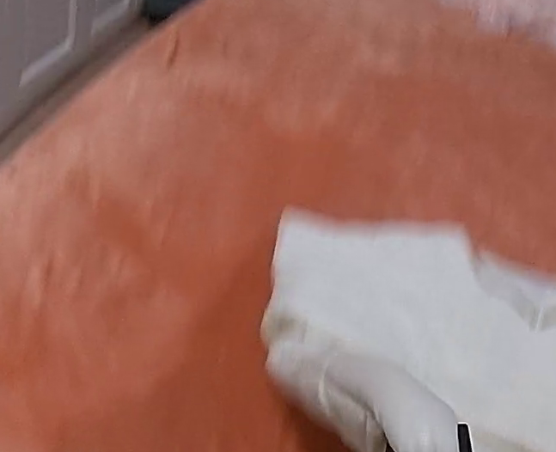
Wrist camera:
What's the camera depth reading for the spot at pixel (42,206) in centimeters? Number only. 45.4
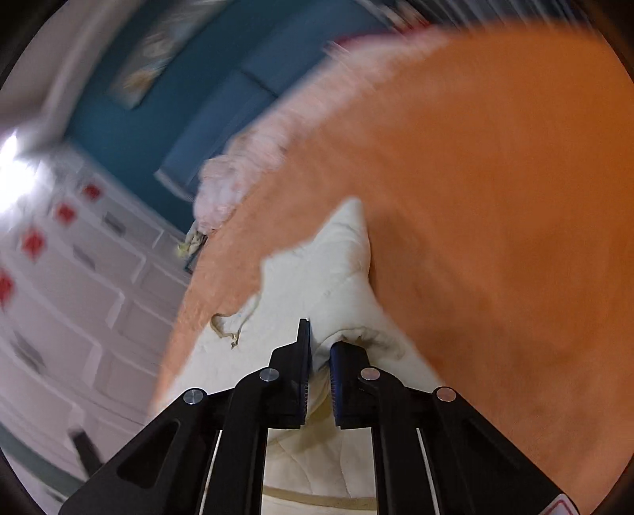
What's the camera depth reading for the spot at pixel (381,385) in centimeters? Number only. 7.3
